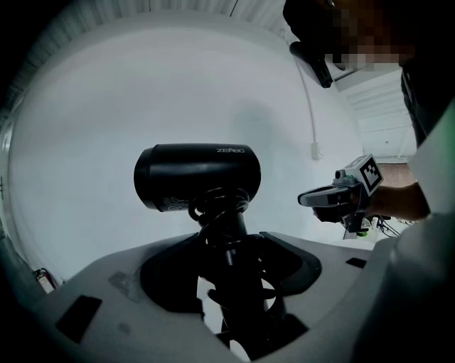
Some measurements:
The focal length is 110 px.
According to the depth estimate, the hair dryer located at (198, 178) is 11 cm from the camera.
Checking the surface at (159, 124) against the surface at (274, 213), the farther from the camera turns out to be the surface at (274, 213).
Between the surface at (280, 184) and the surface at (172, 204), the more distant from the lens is the surface at (280, 184).
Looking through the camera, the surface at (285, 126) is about 44 cm away.
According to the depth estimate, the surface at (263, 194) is 41 cm from the camera.
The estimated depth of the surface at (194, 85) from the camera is 30 cm.
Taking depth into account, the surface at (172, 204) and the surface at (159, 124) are 31 cm apart.
